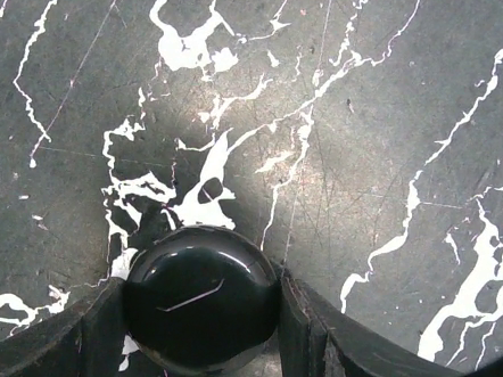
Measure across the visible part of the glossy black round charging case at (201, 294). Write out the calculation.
Physical size ≈ 4.6 cm
Edges: (201, 226), (201, 374)
Apparent size = 374 - 226 = 148 px
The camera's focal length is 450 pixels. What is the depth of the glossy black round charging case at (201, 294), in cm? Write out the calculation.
Distance = focal length × physical size / apparent size = 450 × 4.6 / 148 = 14.0 cm
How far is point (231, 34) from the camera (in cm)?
14.0
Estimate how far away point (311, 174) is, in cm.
14.9
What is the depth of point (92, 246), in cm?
15.0
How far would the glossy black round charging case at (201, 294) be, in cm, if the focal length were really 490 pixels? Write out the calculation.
Distance = focal length × physical size / apparent size = 490 × 4.6 / 148 = 15.2 cm
